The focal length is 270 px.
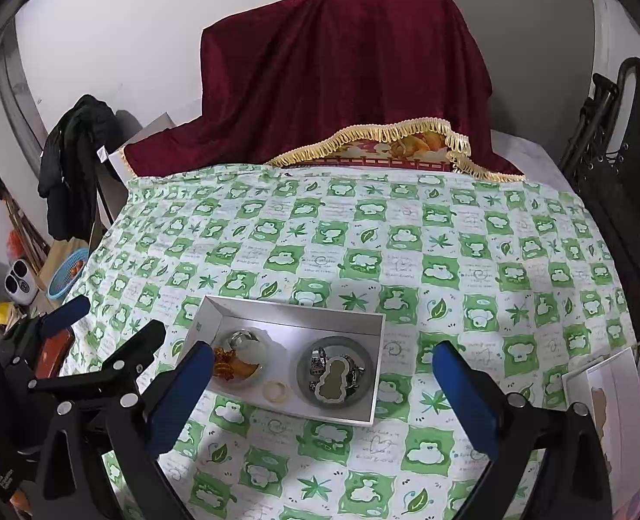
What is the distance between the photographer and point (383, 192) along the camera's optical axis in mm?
383

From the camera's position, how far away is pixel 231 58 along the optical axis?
317 mm

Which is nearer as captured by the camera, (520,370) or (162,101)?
(520,370)

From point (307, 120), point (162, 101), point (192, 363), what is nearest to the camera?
point (192, 363)

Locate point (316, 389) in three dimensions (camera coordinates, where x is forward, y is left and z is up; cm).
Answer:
(21.2, 0.3, -11.1)

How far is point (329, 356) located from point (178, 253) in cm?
28.3

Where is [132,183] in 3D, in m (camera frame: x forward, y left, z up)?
(0.512, 0.455, 0.191)

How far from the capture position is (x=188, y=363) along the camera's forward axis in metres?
0.086

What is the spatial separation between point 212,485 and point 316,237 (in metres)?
0.316

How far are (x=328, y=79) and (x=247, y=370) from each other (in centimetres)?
39.1

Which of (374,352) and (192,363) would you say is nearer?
(192,363)

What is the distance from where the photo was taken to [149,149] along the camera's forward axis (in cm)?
44.7

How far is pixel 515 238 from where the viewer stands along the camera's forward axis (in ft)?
0.968

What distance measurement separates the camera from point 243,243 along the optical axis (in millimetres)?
363

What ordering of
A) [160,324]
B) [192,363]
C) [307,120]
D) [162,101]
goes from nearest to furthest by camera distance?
[192,363]
[160,324]
[307,120]
[162,101]

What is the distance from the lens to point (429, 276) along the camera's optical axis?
28.0 cm

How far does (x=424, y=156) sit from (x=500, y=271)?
23.9 cm

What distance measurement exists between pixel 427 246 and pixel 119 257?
517 millimetres

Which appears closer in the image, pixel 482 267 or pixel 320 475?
pixel 320 475

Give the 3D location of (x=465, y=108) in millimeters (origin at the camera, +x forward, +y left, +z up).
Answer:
(280, -197, 209)

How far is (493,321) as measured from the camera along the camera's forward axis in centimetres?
23.2

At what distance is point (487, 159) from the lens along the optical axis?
369 millimetres

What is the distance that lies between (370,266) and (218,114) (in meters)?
0.347
